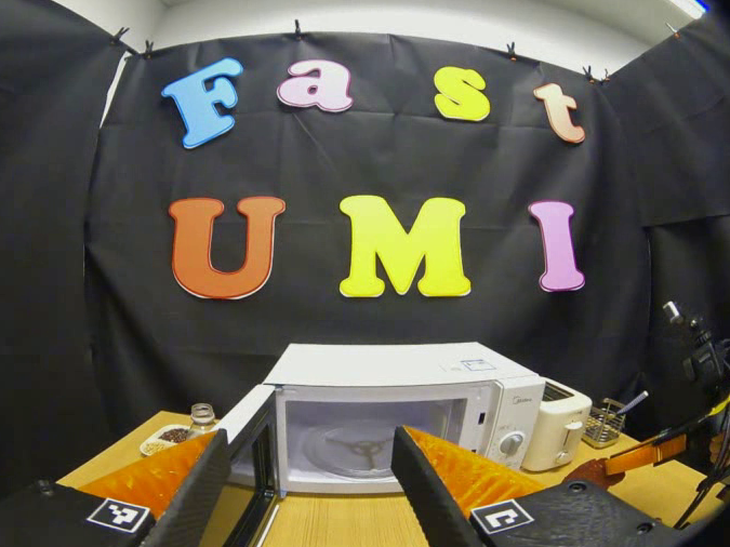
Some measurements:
farther from camera: the spot at pixel <117, 245> than the spot at pixel <491, 164>? (yes/no)
no
distance camera the spot at pixel <274, 308>
I need it in millimetres. Digits only.
816
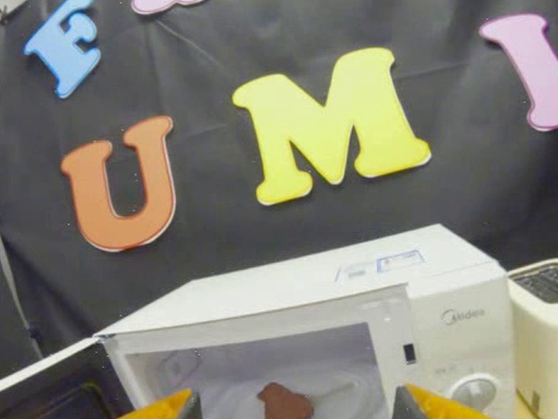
farther from camera: the spot at pixel <272, 139> than the spot at pixel <545, 400>? (yes/no)
yes
distance camera the spot at pixel <188, 3>
I need it in millimetres. Digits only.
827
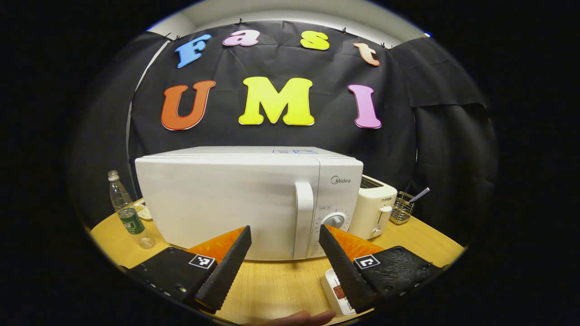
farther from camera: the spot at pixel <370, 179> than the spot at pixel <220, 103>? (yes/no)
no
distance camera the spot at pixel <286, 222>
I need it in millimetres. Digits only.
186
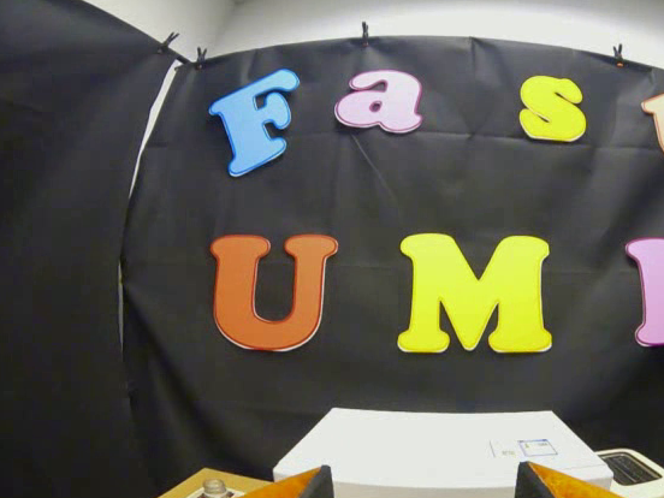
farther from camera: the spot at pixel <197, 294> than the spot at pixel <438, 410>? (yes/no)
yes
distance camera the spot at pixel <161, 369>
I need it in millimetres. Digits only.
844
